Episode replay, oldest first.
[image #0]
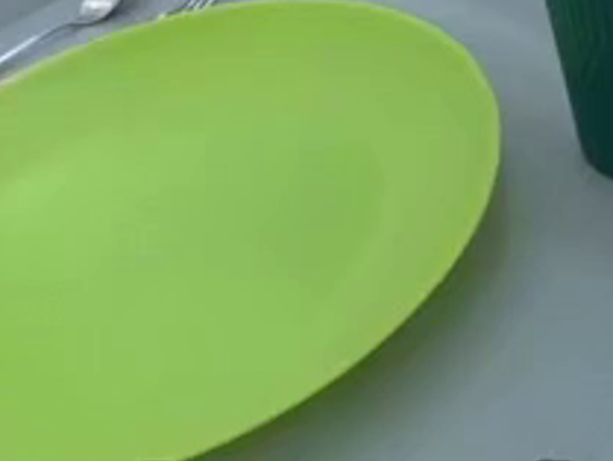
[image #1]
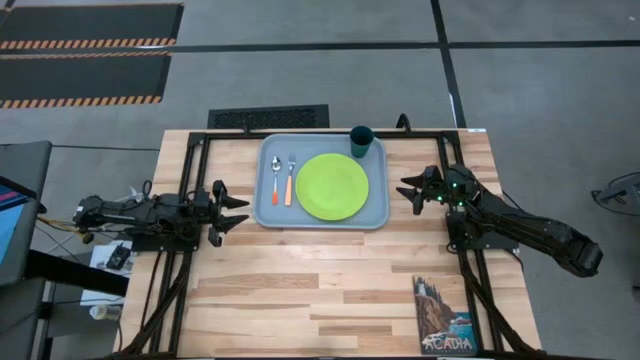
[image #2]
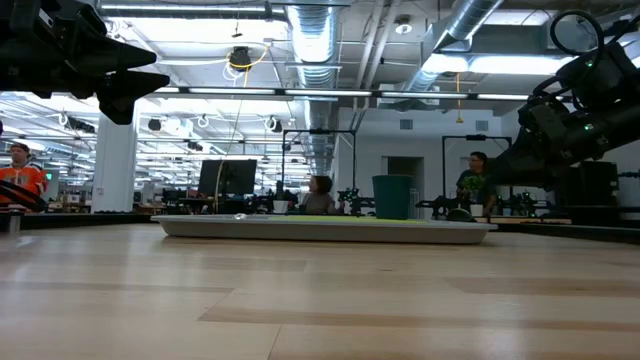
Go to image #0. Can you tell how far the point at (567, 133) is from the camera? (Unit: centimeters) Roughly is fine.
32 cm
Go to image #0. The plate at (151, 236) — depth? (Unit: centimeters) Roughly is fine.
34 cm
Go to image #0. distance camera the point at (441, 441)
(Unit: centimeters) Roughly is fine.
24 cm
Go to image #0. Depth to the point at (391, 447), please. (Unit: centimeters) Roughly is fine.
24 cm
